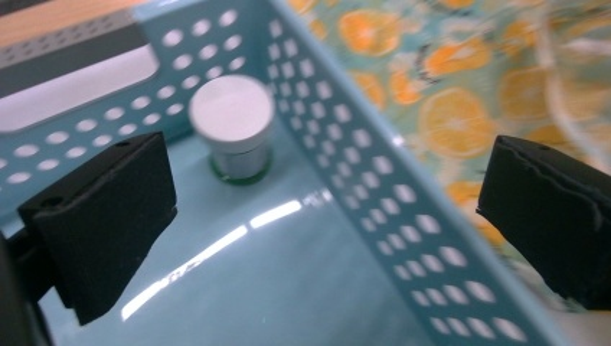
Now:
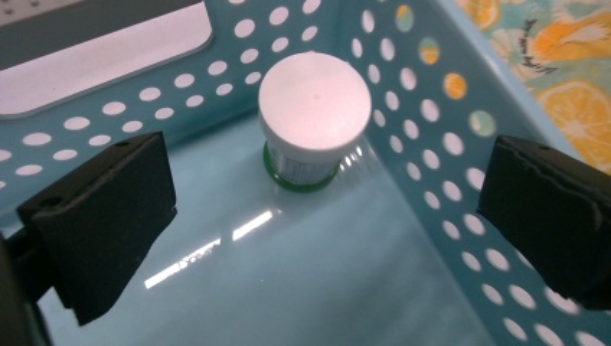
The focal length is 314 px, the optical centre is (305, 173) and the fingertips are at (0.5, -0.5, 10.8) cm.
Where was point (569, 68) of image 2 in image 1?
[450, 79]
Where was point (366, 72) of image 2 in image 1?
[279, 88]
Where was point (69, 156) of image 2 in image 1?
[52, 166]
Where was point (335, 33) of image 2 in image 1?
[257, 62]
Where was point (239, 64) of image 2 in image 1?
[185, 88]
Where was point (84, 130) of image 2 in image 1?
[64, 143]
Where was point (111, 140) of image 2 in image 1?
[87, 151]
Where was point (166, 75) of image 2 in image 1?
[126, 98]
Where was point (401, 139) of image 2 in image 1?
[310, 135]
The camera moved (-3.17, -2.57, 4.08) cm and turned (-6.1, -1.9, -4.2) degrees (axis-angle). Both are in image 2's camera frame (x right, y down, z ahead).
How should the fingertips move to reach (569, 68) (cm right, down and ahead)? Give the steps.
Same point in image 1: (450, 79)
Lens distortion: small
With the camera's turn undone = (450, 79) rotated by (6.1, 1.9, 4.2) degrees = (477, 51)
Parallax in x = 477 − 569 = -92 px
Pixels from centre = 477 − 305 = 172 px
Depth = (focal length × move right − pixels from centre × move ahead) / parallax = (314 × (-3.17) − 172 × 4.08) / (-92) = (-995.38 − 701.76) / (-92) = -1697.14 / (-92) = 18.4 cm
Right of the camera ≈ 15.7 cm
Down from the camera ≈ -6.2 cm
From the fingertips = (right, down, depth) − fingertips = (15.7, -6.2, 18.4) − (0.5, -0.5, 10.8) = (15.2, -5.7, 7.6) cm
Between the fingers? no
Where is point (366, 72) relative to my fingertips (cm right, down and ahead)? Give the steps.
Same point in image 1: (279, 88)
Lens distortion: small
With the camera's turn undone = (279, 88) rotated by (6.1, 1.9, 4.2) degrees = (296, 50)
Parallax in x = 296 − 366 = -70 px
Pixels from centre = 296 − 305 = -9 px
Depth = (focal length × move right − pixels from centre × move ahead) / parallax = (314 × (-3.17) − (-9) × 4.08) / (-70) = (-995.38 − (-36.72)) / (-70) = -958.66 / (-70) = 13.7 cm
Right of the camera = (x − centre x) × depth / focal length = (366 − 305) × 13.7 / 314 = 2.7 cm
Down from the camera = (y − centre y) × depth / focal length = (72 − 173) × 13.7 / 314 = -4.4 cm
From the fingertips = (right, down, depth) − fingertips = (2.7, -4.4, 13.7) − (0.5, -0.5, 10.8) = (2.2, -3.9, 2.9) cm
Between the fingers? no
